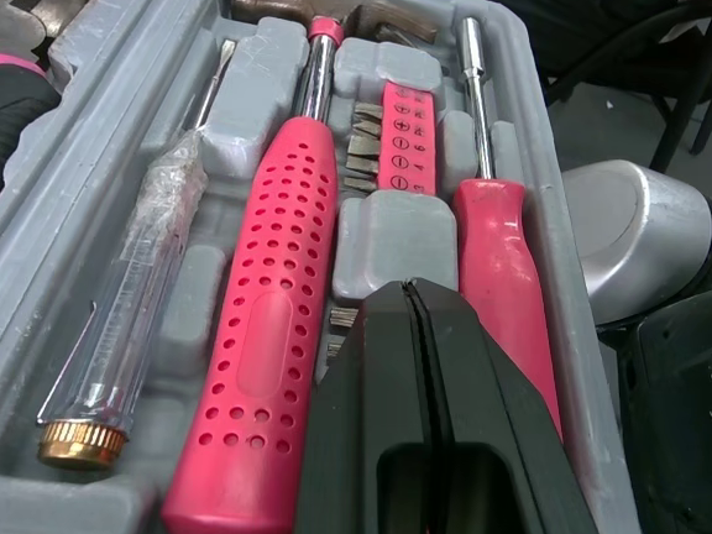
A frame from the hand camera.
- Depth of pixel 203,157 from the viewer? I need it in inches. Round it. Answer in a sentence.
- Pixel 203,157 has a depth from the camera of 5 in.
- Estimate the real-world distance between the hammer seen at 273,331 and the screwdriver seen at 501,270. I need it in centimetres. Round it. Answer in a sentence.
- The 3D distance between the hammer seen at 273,331 and the screwdriver seen at 501,270 comes to 5 cm.
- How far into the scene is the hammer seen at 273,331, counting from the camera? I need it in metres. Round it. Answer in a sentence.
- Seen from the camera, the hammer seen at 273,331 lies at a depth of 0.09 m.
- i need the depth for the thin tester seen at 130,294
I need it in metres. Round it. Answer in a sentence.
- Along the camera's viewing axis, the thin tester seen at 130,294 is 0.10 m out.
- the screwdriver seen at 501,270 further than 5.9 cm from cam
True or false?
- true
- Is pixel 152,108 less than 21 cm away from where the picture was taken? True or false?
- true
